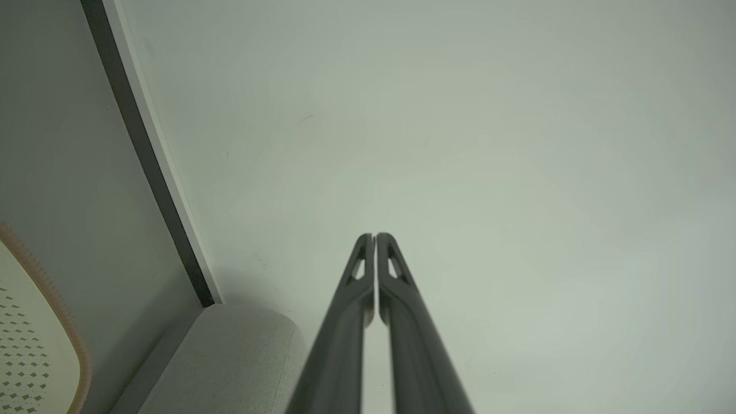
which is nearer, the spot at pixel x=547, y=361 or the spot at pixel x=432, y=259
the spot at pixel x=432, y=259
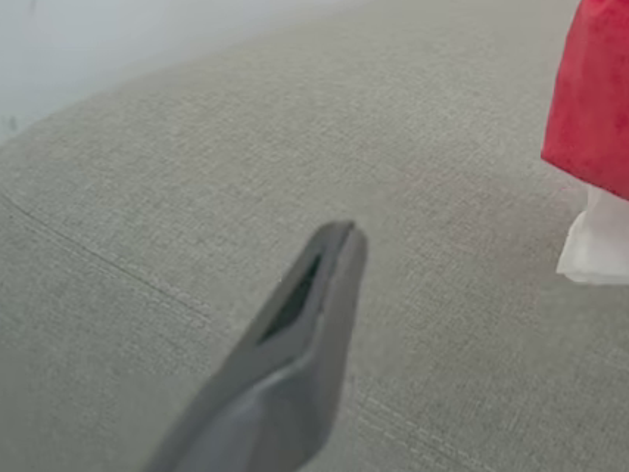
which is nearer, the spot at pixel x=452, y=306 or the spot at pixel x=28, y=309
the spot at pixel x=452, y=306
